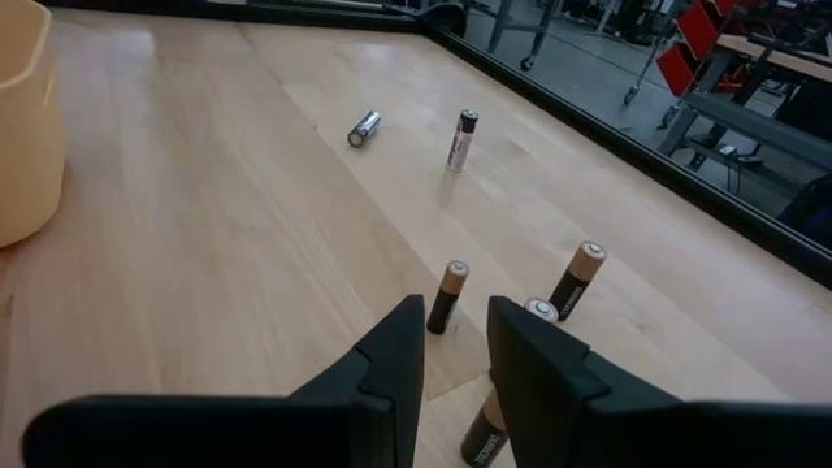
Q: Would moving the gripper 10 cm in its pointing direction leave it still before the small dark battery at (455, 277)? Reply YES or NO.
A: NO
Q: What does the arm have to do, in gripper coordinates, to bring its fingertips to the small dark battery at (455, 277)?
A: 0.5 cm right, then 2.5 cm down, then 7.0 cm forward
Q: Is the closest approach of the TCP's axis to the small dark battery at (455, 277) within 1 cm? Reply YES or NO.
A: NO
